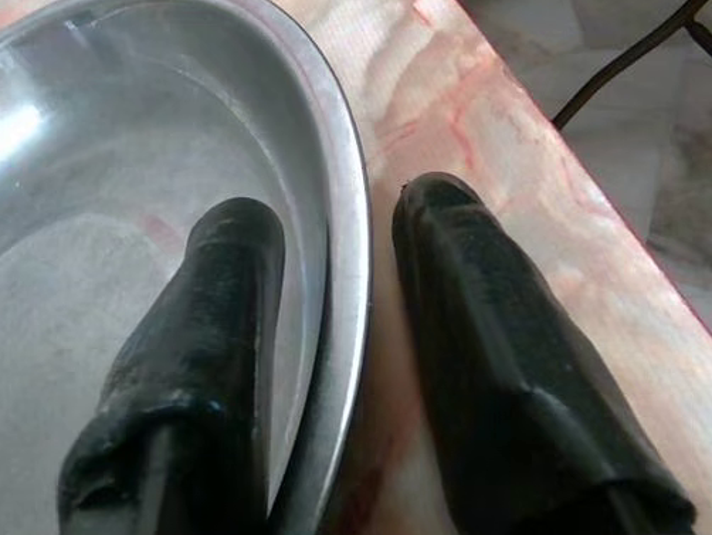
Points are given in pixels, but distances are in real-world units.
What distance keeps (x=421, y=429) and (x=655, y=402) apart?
0.033 m

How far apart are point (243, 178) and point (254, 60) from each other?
2.8cm

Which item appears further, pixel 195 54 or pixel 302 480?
pixel 195 54

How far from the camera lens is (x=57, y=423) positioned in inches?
4.78

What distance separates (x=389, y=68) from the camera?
0.440ft

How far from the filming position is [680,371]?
0.268ft

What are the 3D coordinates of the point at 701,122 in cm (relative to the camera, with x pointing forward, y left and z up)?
(85.9, -50.5, 21.2)

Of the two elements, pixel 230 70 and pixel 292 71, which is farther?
pixel 230 70

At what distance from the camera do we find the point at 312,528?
0.213ft

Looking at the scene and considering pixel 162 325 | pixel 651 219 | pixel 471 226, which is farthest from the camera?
pixel 651 219

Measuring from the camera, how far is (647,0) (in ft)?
3.005

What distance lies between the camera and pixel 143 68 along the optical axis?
6.12 inches

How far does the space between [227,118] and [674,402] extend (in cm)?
11.4

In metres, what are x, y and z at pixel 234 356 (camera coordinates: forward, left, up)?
(0.060, 0.013, -0.009)

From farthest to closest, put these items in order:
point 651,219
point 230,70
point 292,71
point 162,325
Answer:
1. point 651,219
2. point 230,70
3. point 292,71
4. point 162,325

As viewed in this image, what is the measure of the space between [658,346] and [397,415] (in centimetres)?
3.9

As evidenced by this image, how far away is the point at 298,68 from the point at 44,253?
3.57 inches

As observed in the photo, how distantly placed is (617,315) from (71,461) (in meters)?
0.077

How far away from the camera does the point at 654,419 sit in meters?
0.081

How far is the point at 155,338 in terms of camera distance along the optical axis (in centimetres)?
6.1

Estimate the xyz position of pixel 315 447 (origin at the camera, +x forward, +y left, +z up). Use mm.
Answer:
(68, 5, -22)

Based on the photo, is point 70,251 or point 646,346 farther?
point 70,251

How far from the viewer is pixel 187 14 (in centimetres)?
14.2
